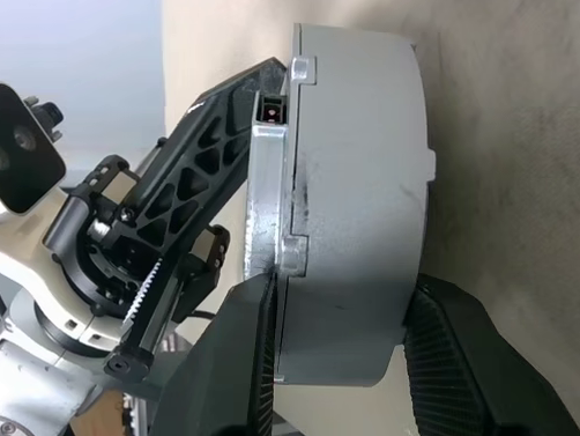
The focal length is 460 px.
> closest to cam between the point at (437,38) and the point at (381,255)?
point at (381,255)
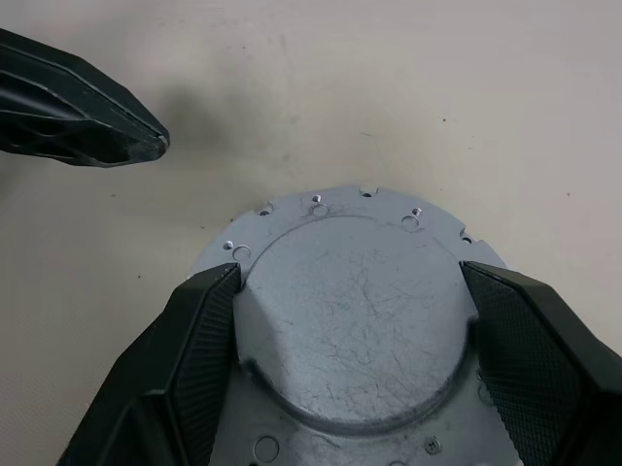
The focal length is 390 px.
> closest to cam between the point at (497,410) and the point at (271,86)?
point at (497,410)
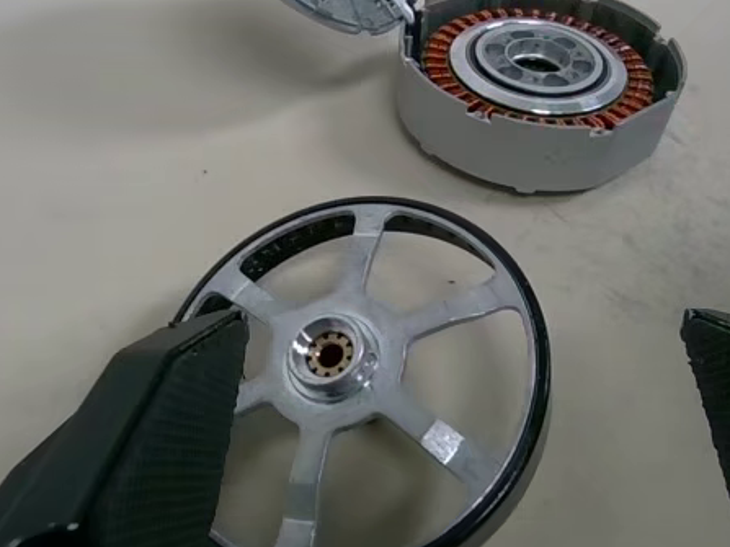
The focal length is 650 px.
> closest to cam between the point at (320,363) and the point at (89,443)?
point at (89,443)
